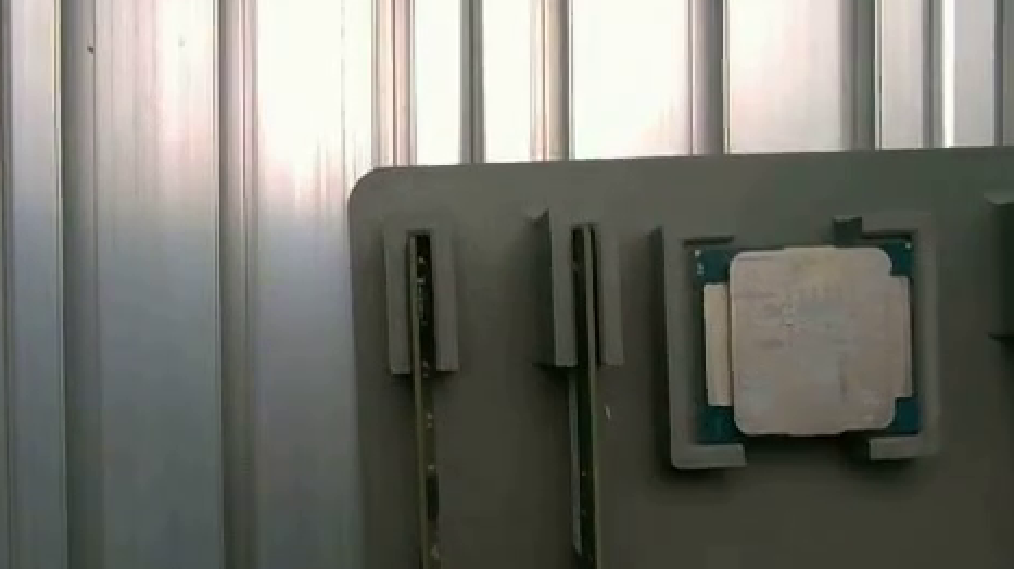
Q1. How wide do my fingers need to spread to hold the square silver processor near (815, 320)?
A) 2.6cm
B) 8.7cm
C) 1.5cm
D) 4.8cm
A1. D

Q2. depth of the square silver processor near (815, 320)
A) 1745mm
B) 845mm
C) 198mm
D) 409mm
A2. C

